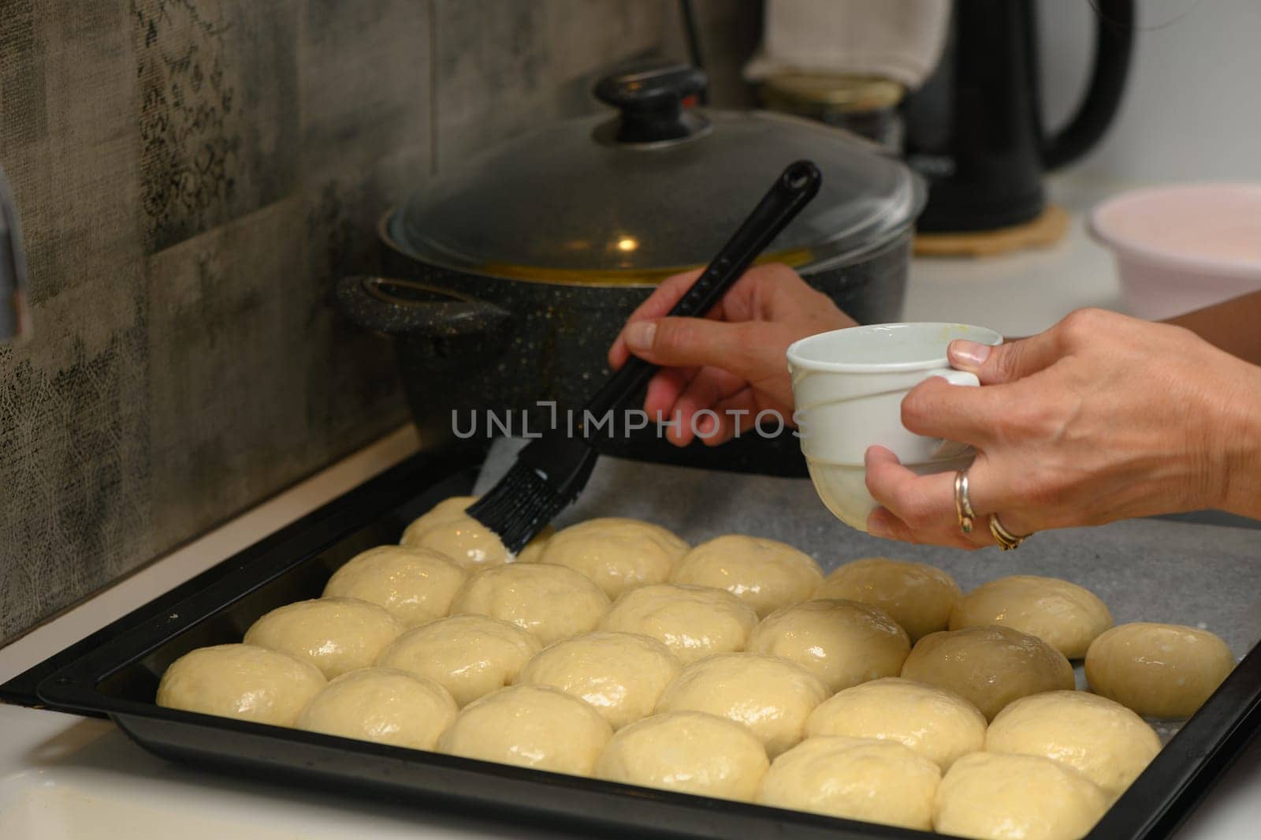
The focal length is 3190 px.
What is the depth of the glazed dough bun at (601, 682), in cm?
114.2
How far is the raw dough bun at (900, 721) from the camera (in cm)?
110.8
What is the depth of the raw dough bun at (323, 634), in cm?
118.0
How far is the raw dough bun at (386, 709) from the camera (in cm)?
111.7
